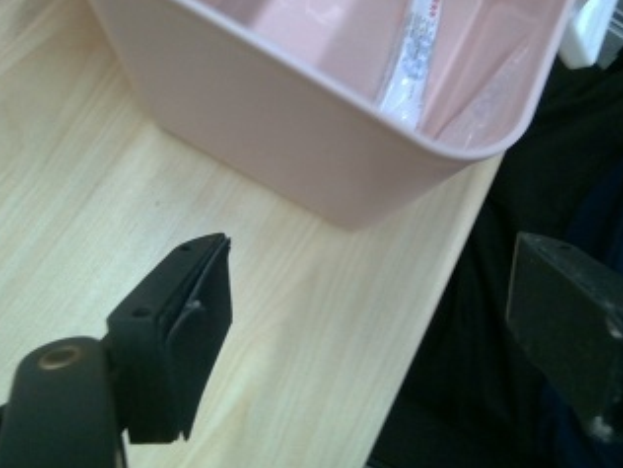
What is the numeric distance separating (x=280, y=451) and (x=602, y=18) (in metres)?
0.24

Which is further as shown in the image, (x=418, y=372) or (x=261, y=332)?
(x=418, y=372)

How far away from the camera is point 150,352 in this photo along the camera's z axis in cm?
6.9

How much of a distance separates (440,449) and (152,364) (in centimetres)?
33.9

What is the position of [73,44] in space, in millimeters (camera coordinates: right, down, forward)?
(-128, -102, 234)

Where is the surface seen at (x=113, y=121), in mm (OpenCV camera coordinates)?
(-105, -60, 231)

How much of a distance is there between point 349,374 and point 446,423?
0.562 feet

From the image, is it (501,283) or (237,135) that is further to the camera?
(501,283)

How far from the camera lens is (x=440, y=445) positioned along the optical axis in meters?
0.34

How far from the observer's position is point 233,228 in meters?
0.23

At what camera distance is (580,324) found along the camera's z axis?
73 millimetres

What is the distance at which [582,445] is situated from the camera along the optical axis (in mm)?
297

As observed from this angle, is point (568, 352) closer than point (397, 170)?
Yes

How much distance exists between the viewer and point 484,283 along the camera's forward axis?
0.34 m

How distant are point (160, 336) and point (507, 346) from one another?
12.54 inches

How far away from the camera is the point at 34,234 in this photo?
0.701 ft

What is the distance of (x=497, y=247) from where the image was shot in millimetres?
347
